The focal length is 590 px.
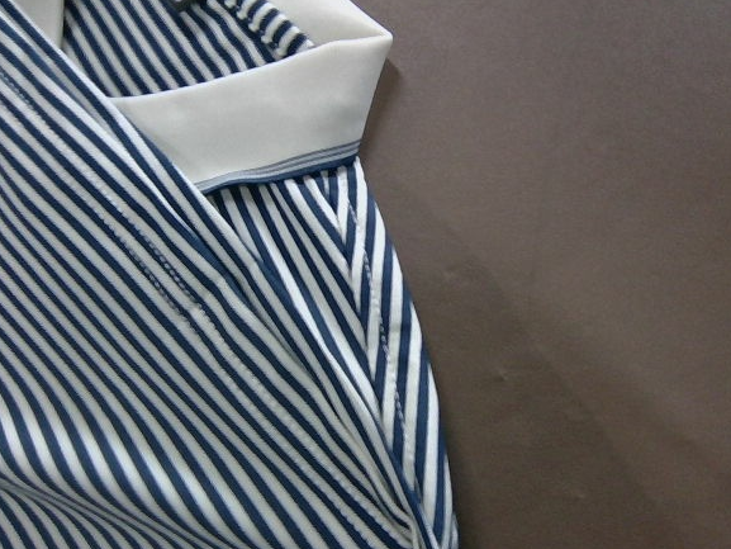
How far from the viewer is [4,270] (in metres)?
0.201

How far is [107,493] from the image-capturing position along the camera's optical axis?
0.579 feet

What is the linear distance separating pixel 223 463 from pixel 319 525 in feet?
0.111

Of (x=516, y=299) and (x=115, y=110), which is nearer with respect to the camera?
(x=516, y=299)

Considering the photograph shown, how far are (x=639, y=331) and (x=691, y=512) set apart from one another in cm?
5.2

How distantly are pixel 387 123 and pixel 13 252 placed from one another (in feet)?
0.437

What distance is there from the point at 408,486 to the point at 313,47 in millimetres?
141

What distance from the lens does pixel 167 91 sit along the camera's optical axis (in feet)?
0.666

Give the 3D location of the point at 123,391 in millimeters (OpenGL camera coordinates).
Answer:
(-77, -37, -188)

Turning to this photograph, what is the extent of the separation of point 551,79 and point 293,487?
0.150 meters

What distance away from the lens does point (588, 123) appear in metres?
0.182

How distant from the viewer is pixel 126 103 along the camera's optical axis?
0.676 ft

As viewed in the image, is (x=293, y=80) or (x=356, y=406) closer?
(x=356, y=406)

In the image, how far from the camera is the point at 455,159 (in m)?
0.188

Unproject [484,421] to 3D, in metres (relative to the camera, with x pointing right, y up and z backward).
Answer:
(0.036, -0.044, -0.175)

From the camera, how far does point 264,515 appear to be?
0.561 feet

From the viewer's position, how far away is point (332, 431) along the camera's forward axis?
0.175m

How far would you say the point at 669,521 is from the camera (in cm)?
16.2

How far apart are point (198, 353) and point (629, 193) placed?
0.463ft

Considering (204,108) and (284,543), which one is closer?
(284,543)

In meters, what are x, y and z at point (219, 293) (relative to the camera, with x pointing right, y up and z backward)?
(-0.045, -0.006, -0.184)
